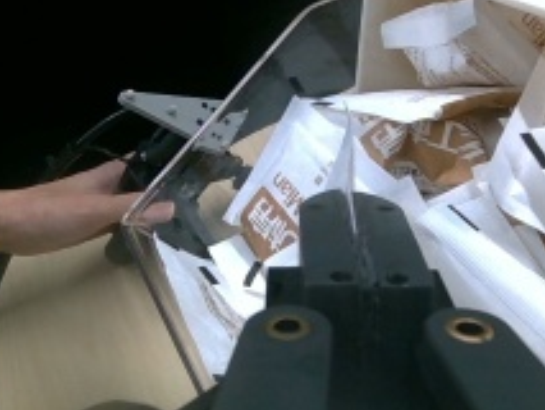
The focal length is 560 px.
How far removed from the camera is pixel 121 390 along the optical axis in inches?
15.04

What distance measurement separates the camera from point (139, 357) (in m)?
0.399

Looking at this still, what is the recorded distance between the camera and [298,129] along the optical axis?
0.184 meters

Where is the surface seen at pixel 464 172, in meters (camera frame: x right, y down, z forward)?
(0.056, -0.009, 0.159)

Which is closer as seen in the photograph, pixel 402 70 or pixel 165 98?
pixel 402 70

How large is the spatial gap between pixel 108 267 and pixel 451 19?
0.385m

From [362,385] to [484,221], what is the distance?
70mm

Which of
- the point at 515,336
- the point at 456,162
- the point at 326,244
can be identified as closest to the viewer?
the point at 515,336

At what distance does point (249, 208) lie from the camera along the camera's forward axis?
0.190 metres

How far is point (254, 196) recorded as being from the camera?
18.9cm

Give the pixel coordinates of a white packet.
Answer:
[346,155]

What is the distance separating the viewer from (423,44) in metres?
0.177

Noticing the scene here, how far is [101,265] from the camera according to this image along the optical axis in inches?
19.00

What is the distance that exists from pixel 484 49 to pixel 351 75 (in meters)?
0.055

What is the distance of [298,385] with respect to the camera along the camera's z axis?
0.198 ft

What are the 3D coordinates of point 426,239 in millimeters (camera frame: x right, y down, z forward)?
(36, 8, 130)

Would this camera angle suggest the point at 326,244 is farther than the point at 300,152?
No

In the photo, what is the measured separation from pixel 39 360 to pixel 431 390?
0.411 meters
